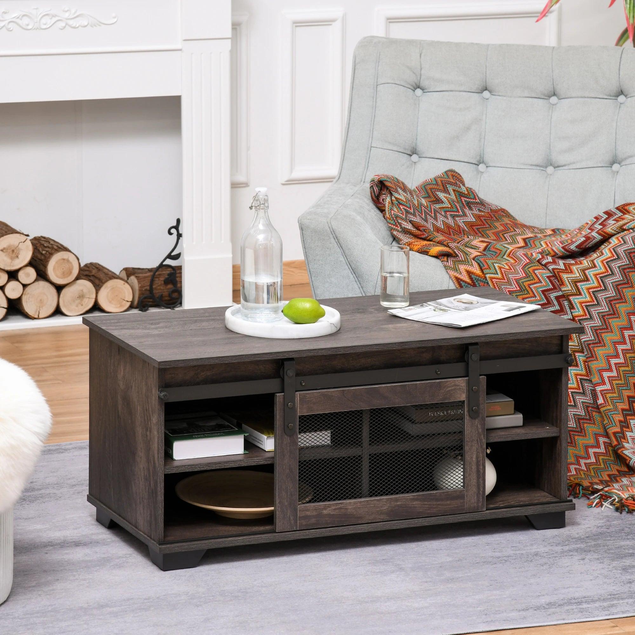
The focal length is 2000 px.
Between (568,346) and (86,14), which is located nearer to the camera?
(568,346)

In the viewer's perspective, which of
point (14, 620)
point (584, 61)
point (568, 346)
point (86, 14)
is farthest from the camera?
point (86, 14)

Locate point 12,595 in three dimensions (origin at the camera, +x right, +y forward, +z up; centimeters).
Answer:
(-54, 355, -49)

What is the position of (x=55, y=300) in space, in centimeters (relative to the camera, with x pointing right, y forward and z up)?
(-98, 743, 6)

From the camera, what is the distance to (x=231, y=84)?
809 cm

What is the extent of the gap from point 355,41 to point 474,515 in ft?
15.0

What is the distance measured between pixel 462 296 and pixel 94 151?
3700 mm

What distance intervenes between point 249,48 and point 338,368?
4413 millimetres

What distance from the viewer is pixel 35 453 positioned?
333 cm

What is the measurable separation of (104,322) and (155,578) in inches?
23.2

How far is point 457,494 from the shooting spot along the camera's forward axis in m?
3.97

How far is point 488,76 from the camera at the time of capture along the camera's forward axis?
234 inches

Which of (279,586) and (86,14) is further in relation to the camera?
(86,14)

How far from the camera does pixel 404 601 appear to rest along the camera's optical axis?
354cm

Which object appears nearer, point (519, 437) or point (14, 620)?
point (14, 620)

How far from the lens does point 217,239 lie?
7.71m

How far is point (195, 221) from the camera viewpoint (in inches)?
302

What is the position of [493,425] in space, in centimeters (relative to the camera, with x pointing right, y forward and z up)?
(36, 409, -22)

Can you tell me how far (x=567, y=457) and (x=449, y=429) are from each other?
1.27ft

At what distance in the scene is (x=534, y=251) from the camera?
195 inches

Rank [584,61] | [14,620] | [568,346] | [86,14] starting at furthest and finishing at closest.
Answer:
1. [86,14]
2. [584,61]
3. [568,346]
4. [14,620]

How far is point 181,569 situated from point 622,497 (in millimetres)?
1106

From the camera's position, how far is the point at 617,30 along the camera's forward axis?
8.92 m
